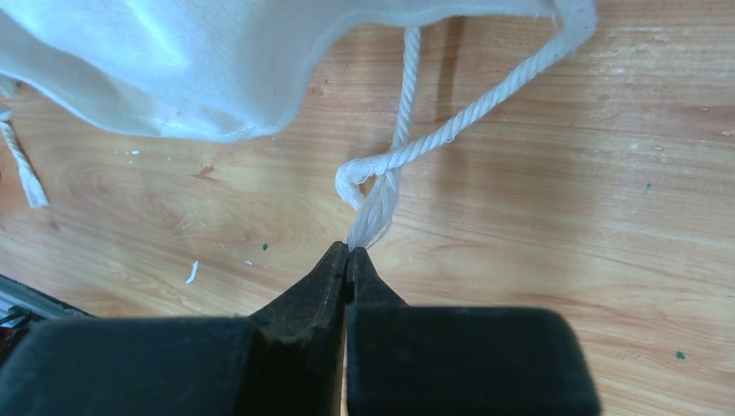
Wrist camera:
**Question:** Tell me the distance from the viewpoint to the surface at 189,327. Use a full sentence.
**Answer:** Judging by eye, the surface at 189,327 is 1.3 inches from the camera.

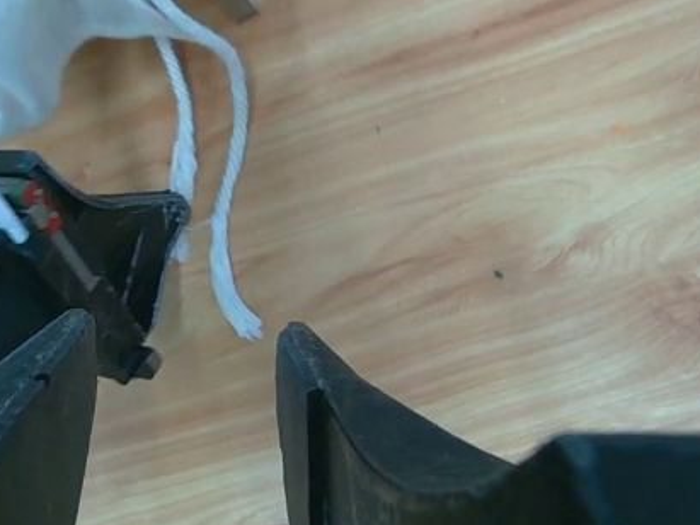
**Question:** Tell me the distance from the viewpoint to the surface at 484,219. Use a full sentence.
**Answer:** Judging by eye, the surface at 484,219 is 12.5 inches from the camera.

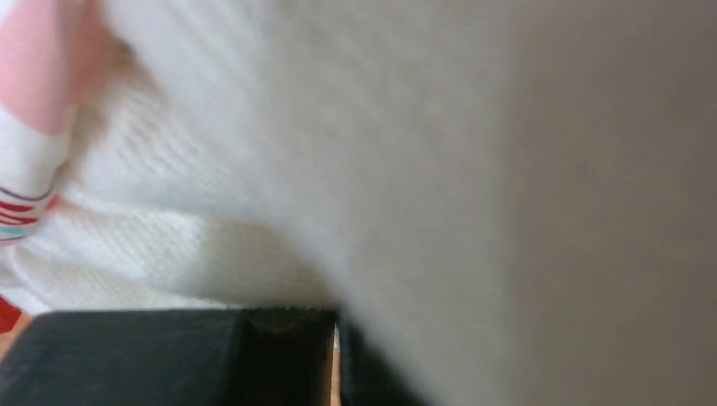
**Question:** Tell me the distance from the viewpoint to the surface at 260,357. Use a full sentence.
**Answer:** Judging by eye, the surface at 260,357 is 1.8 inches from the camera.

